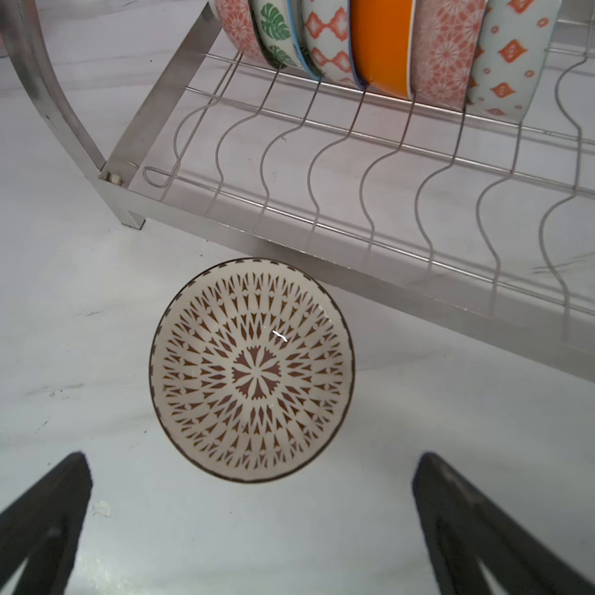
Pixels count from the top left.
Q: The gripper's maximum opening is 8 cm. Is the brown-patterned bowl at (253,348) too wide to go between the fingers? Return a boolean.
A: True
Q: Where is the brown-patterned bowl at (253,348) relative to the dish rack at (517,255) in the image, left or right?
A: Left.
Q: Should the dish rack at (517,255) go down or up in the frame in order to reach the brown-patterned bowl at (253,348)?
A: Down.
